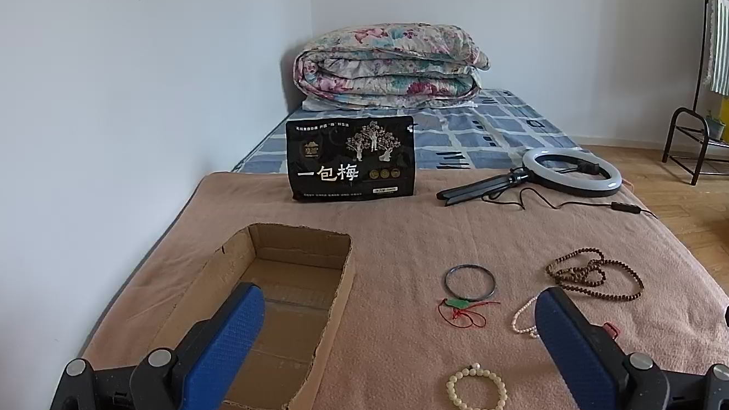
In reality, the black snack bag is 14.8 cm wide.
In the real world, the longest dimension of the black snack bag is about 23.0 cm.
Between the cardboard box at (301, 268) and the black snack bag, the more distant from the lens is the black snack bag.
